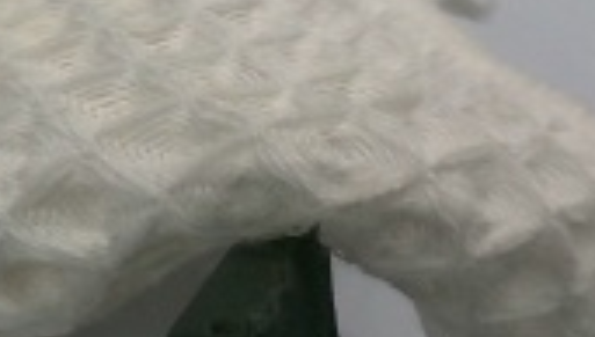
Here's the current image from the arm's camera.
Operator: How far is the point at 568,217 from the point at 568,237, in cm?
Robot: 0.2 cm
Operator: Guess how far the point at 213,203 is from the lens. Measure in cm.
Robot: 8.7 cm
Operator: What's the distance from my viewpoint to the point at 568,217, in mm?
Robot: 77 mm
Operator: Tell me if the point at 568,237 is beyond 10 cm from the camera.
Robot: no
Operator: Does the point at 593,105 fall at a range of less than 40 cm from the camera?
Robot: yes
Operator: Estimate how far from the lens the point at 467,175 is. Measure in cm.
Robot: 8.1 cm
